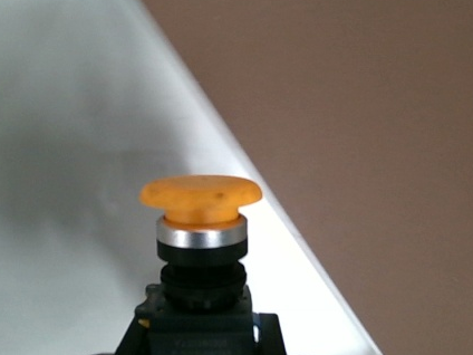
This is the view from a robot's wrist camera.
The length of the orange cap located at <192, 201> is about 3.7 cm.
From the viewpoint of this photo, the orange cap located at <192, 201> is 13.1 cm away.
